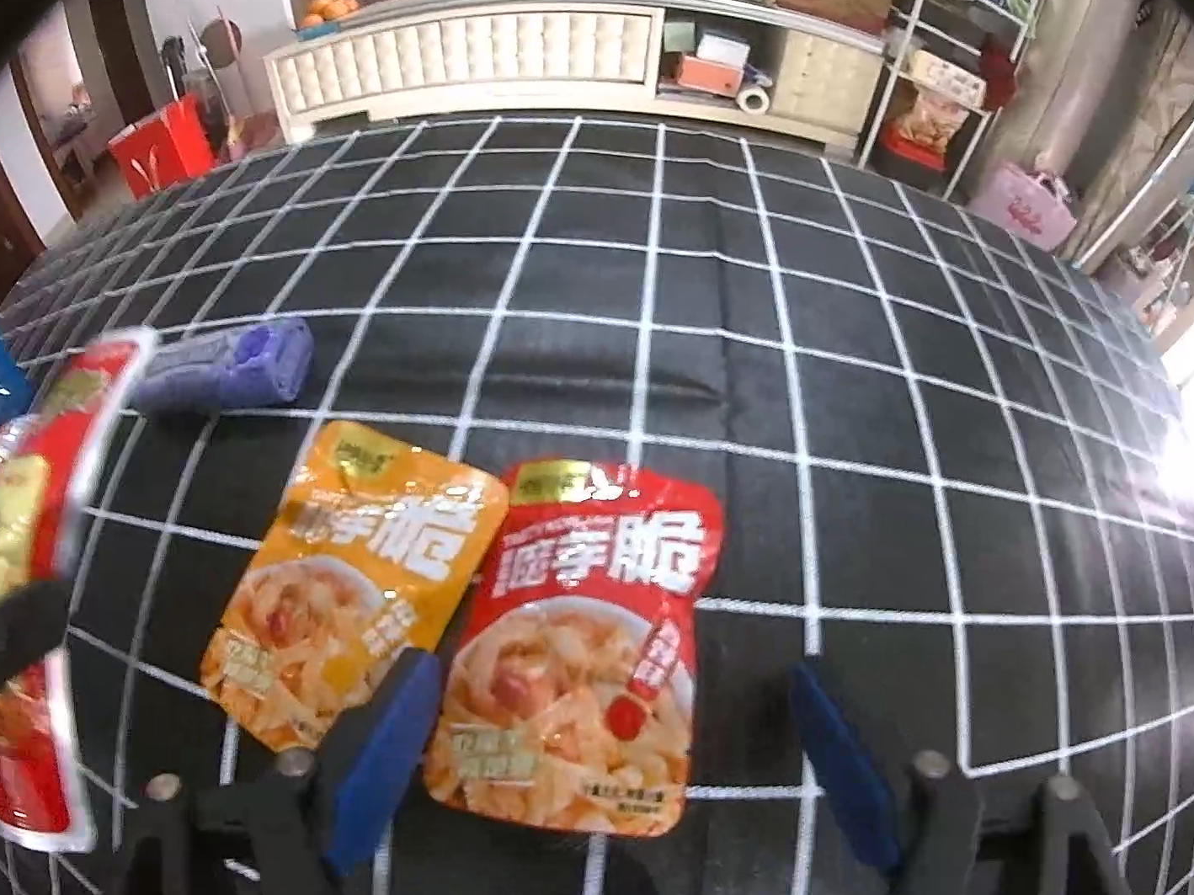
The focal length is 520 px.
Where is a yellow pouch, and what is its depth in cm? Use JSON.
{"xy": [359, 588], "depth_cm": 12.0}
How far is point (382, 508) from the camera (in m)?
0.129
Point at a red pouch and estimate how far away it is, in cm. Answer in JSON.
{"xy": [586, 656], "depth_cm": 11.3}
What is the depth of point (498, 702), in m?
0.108
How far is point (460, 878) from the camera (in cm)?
9.8
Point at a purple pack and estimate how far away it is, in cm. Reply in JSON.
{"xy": [224, 370], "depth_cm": 13.4}
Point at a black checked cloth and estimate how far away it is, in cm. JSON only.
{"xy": [864, 454], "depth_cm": 15.4}
